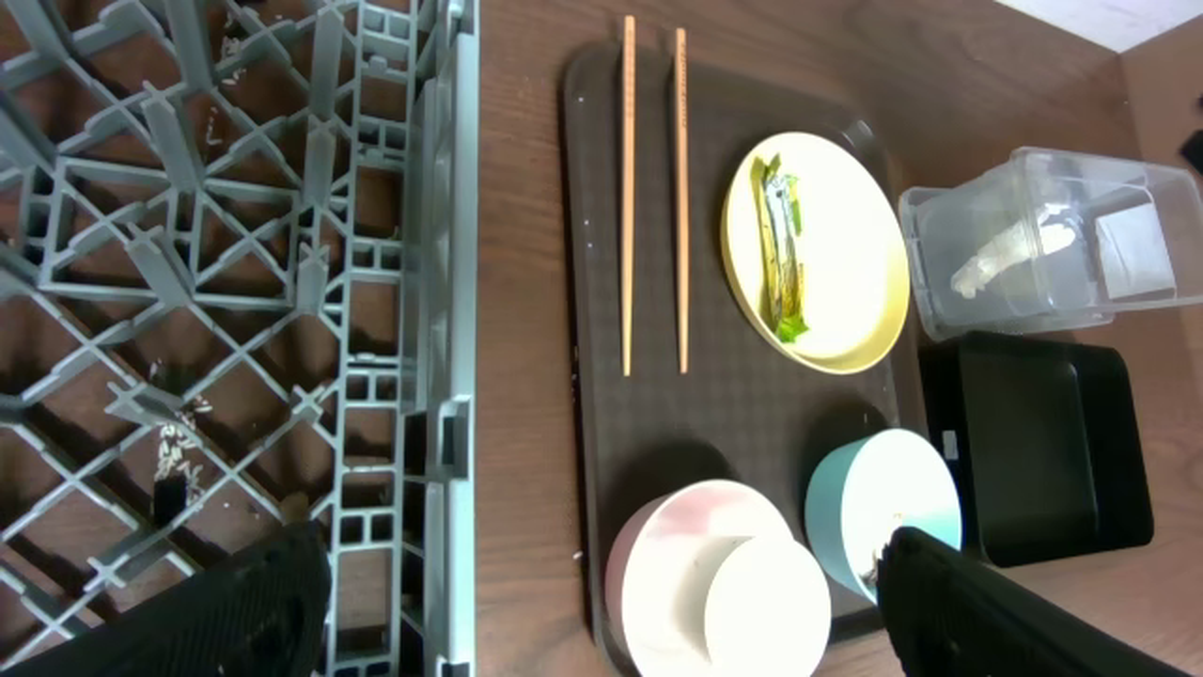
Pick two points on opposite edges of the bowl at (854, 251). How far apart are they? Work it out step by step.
Real size: about 18.2 cm
Opposite edges: (790, 134), (838, 373)
Size in pixels = sqrt((838 - 790)^2 + (373 - 134)^2) = 244 px
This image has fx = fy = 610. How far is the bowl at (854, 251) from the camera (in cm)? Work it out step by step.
Distance = focal length * real size / size in pixels = 610 * 18.2 / 244 = 45.5 cm
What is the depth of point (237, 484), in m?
0.276
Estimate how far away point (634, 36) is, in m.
0.432
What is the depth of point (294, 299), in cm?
28.8
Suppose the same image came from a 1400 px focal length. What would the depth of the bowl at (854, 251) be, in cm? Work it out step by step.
Distance = focal length * real size / size in pixels = 1400 * 18.2 / 244 = 104.4 cm
